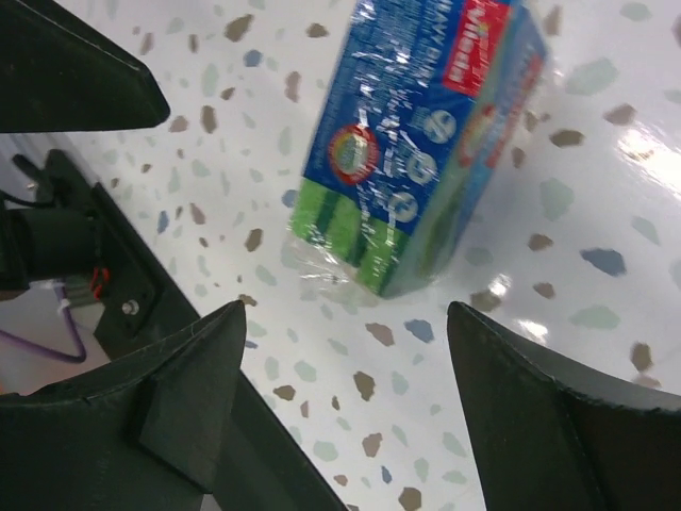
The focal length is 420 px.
**Question:** Estimate the green-blue sponge pack's position minus the fingertip point, component-wise along the camera axes x right, y up, z backward, in cm.
**Answer:** (3.2, 8.3, -0.3)

**Question:** Taking the camera as the origin, where is the red label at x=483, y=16? Express it as x, y, z in cm along x right, y up, z backward.
**Answer:** (4.5, 8.2, -13.9)

